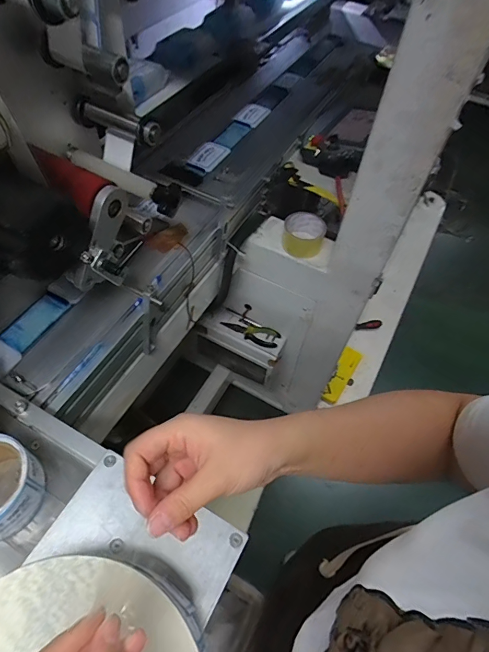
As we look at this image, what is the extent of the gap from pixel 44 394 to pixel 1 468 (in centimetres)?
10.2

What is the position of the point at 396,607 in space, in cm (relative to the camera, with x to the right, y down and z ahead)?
(8.9, 16.4, 23.5)

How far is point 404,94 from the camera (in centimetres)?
50.0

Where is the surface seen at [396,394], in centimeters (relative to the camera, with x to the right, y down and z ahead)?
(14.5, 6.6, 38.4)

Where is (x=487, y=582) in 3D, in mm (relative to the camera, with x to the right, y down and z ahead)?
(128, 135, 212)

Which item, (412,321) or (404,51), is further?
(412,321)

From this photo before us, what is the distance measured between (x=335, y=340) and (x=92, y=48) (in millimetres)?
727

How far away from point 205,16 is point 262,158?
0.66 meters

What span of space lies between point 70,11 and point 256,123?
1.995ft

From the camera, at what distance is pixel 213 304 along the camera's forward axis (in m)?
0.93

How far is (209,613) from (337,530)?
41.6 centimetres

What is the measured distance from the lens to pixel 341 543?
26.23 inches

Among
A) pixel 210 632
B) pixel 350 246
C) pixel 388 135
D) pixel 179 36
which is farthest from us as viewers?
pixel 179 36

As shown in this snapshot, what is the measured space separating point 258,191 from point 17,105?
0.45m

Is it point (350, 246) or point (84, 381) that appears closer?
point (84, 381)

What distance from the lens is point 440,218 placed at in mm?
1978

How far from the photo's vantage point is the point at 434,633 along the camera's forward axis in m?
0.21

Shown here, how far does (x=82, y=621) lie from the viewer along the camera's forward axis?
9.19 inches

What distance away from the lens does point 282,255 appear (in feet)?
2.73

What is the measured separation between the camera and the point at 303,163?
88.8 cm

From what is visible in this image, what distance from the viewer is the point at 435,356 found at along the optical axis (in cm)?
157.9

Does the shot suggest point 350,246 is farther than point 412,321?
No

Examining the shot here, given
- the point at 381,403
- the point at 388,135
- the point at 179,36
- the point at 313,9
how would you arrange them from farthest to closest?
1. the point at 313,9
2. the point at 179,36
3. the point at 388,135
4. the point at 381,403
